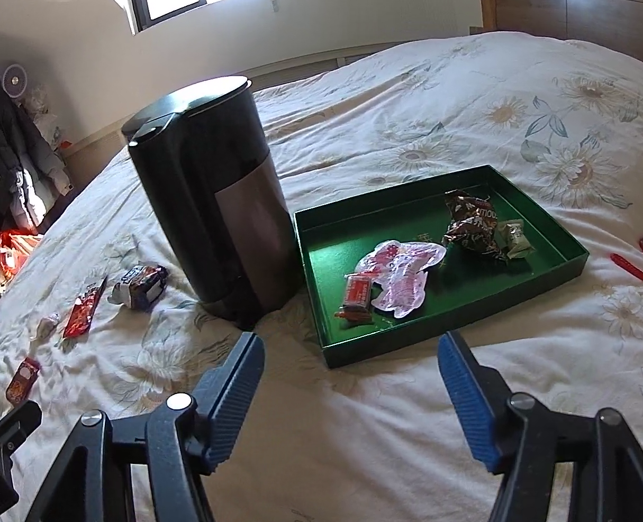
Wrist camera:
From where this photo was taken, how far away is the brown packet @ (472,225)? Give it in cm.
32.2 cm
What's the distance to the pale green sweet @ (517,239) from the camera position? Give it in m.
0.318 m
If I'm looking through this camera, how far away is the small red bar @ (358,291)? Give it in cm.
32.7 cm
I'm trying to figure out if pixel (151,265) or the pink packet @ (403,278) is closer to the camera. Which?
The pink packet @ (403,278)
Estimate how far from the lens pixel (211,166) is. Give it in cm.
25.1 cm
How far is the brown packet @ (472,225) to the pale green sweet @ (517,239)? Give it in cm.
5.9 cm
